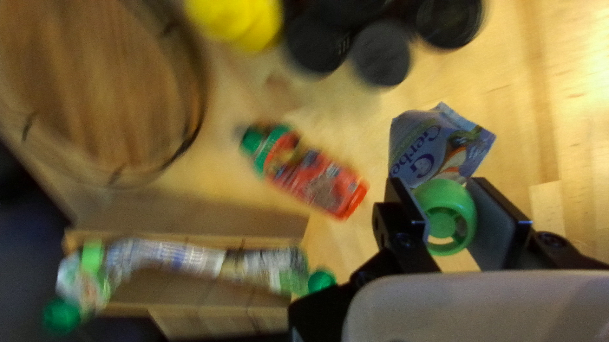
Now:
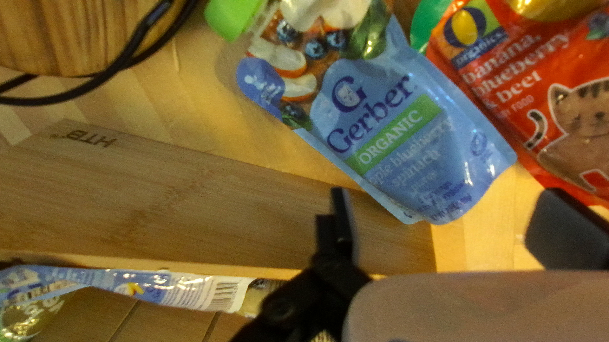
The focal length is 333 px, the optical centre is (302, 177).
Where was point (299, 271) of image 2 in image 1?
[242, 238]
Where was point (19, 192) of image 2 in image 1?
[121, 213]
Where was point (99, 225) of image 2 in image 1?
[157, 224]
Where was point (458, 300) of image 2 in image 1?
on the gripper
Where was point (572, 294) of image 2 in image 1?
on the gripper
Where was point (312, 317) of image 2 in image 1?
on the gripper
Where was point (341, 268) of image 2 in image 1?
on the gripper
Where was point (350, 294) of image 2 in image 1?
on the gripper
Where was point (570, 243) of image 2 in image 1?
on the gripper
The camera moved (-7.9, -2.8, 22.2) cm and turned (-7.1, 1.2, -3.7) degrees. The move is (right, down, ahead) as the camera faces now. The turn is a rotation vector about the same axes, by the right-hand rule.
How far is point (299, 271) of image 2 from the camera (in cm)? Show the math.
Same point in image 1: (242, 238)
Lens distortion: small
With the camera's turn undone = (242, 238) rotated by (7.1, -1.2, 3.7) degrees = (233, 192)
Parallax in y = 192 - 271 = -79 px
Pixels from centre = 192 - 177 = 15 px
Depth = (focal length * move down - pixels from centre * move ahead) / parallax = (333 * (-2.8) - 15 * 22.2) / (-79) = (-932.4 - 333) / (-79) = -1265.4 / (-79) = 16.0 cm
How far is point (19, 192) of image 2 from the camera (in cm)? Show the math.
Same point in image 1: (121, 213)
Lens distortion: small
With the camera's turn undone = (121, 213) rotated by (7.1, -1.2, 3.7) degrees = (112, 160)
Parallax in x = 112 - 19 = 93 px
Pixels from centre = 112 - 302 = -190 px
Depth = (focal length * move right - pixels from centre * move ahead) / parallax = (333 * (-7.9) - (-190) * 22.2) / 93 = (-2630.7 - (-4218)) / 93 = 1587.3 / 93 = 17.1 cm
